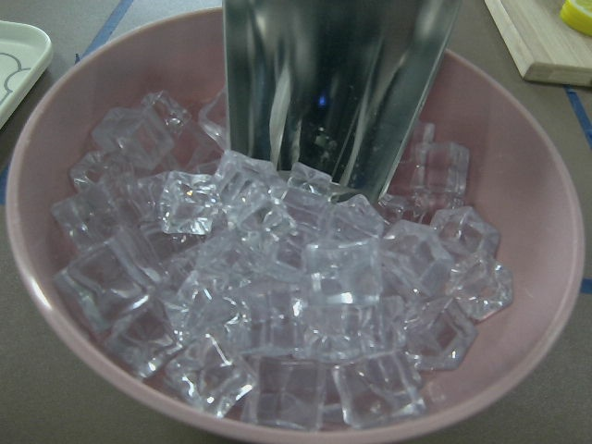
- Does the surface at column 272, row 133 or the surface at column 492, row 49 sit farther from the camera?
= surface at column 492, row 49
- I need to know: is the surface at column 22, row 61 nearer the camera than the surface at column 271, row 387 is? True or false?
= false
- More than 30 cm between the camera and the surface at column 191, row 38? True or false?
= false
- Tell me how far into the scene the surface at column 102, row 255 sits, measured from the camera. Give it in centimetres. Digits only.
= 14.4
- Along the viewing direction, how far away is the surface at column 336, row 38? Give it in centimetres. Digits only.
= 18.2
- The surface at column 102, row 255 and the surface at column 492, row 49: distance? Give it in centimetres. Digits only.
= 39.6
